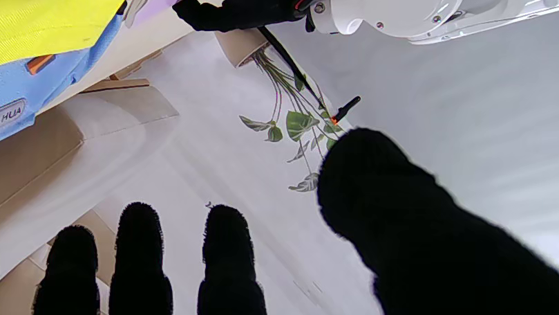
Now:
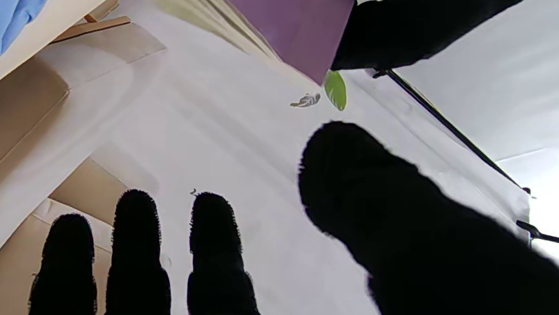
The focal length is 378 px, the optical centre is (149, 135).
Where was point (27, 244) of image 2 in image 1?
[22, 287]
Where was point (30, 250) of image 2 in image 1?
[20, 294]
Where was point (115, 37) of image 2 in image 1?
[134, 97]
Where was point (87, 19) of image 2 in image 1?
[111, 77]
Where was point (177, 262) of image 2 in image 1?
out of view
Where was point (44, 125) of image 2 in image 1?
[55, 170]
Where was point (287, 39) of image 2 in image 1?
moved
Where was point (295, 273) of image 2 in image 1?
out of view
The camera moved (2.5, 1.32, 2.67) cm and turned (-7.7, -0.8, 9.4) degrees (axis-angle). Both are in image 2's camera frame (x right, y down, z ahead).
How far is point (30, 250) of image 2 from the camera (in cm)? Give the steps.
Same point in image 1: (20, 294)
Lens distortion: small
Without the rotation = (20, 294) rotated by (7.7, 0.8, -9.4) degrees = (54, 254)
Parallax in x = 54 - 30 = 24 px
Pixels from centre = 54 - 149 = -95 px
Depth = (focal length * move right - pixels from centre * move ahead) / parallax = (378 * 2.5 - (-95) * 2.67) / 24 = (945 - (-253.65)) / 24 = 1198.65 / 24 = 49.9 cm
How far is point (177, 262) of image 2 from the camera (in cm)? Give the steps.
Same point in image 1: out of view, so can't triangulate
Depth ~ 56.1 cm
